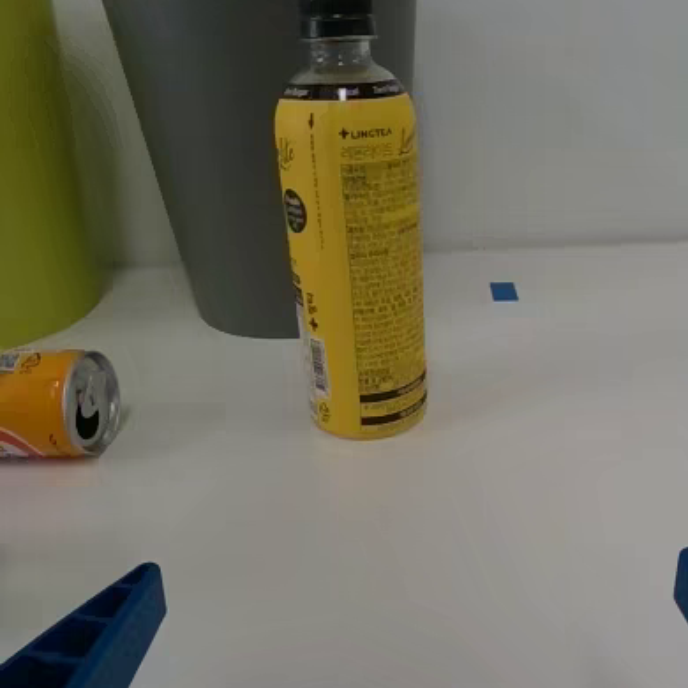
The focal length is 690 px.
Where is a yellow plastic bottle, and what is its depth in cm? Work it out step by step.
Pixel: (353, 230)
Endpoints: (286, 213), (418, 204)
Apparent span = sqrt((418 - 286)^2 + (213 - 204)^2) = 132 px
Actual span: about 6.0 cm
Depth = focal length * actual span / apparent span = 690 * 6.0 / 132 = 31.4 cm
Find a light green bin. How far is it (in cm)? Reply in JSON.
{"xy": [41, 156], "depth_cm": 45.7}
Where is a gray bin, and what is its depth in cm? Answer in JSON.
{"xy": [249, 108], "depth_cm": 38.8}
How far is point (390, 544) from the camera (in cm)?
28.7
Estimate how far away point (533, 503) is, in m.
0.308
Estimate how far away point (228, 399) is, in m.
0.400
